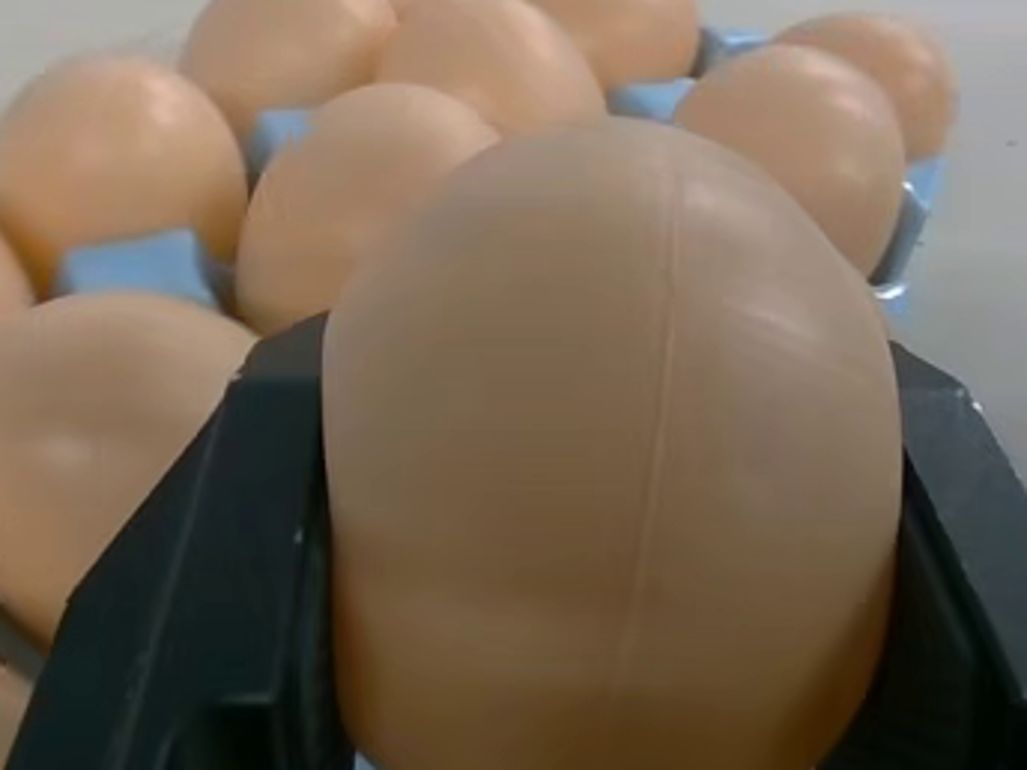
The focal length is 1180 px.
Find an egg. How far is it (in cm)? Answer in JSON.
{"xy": [613, 419], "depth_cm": 6.4}
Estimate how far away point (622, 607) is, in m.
0.06
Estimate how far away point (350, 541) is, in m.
0.07
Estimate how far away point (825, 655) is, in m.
0.07
